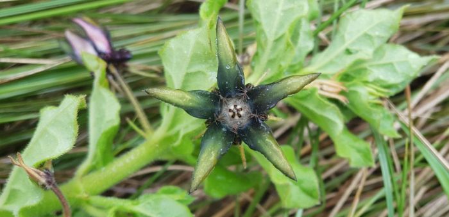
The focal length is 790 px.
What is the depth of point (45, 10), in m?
0.271
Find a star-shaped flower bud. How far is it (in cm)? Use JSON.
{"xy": [233, 110], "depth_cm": 19.0}
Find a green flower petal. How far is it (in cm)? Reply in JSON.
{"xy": [228, 65], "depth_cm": 18.6}
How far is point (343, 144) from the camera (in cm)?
24.2
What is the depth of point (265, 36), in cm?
23.3
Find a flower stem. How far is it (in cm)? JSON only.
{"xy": [132, 100], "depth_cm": 23.7}
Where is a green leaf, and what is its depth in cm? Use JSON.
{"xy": [186, 76], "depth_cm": 21.3}
